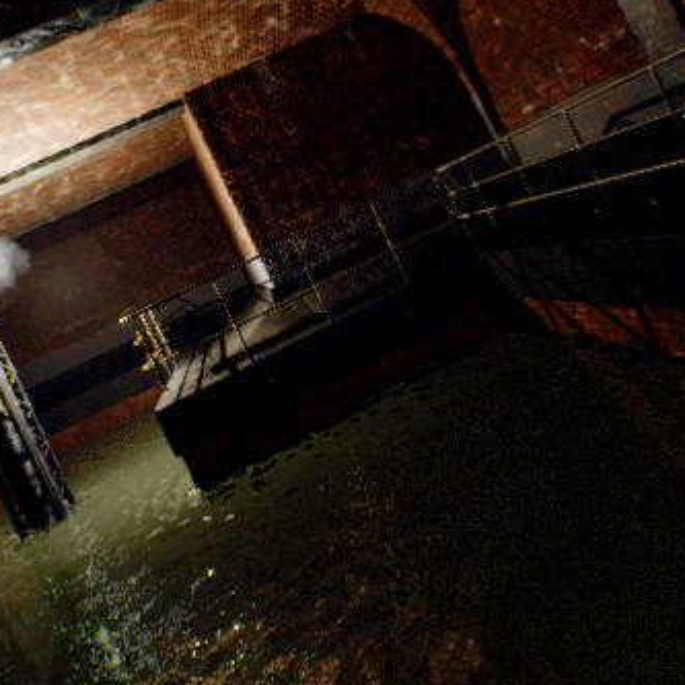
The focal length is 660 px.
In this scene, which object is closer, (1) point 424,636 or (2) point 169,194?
(1) point 424,636

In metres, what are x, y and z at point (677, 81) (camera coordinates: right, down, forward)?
(3.74, -2.98, 7.39)

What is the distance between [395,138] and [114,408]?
11.7 metres

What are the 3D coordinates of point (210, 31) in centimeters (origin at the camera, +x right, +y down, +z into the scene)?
(-203, -480, 935)

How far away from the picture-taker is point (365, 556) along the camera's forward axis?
9.82m

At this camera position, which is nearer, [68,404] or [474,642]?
[474,642]

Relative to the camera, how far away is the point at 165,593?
16.8 metres

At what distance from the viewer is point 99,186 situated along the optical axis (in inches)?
593

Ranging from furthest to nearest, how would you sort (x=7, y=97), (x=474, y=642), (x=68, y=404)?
1. (x=68, y=404)
2. (x=474, y=642)
3. (x=7, y=97)

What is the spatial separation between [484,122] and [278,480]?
724 centimetres

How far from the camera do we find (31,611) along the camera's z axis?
13.8 metres

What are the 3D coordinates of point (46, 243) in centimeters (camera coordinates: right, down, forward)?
(-926, -312, 1948)

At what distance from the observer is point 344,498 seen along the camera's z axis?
9687 millimetres

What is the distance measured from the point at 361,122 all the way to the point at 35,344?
1387 centimetres

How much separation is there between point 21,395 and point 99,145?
15.1 ft

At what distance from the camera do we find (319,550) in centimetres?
969

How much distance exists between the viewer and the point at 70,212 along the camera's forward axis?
50.4ft

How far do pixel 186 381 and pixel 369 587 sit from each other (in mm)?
3972

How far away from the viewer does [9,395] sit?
1065cm

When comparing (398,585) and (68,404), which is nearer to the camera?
(398,585)

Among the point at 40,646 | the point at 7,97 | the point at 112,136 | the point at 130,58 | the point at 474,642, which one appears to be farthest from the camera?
the point at 40,646

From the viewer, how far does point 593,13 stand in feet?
26.9

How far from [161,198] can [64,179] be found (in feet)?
21.7
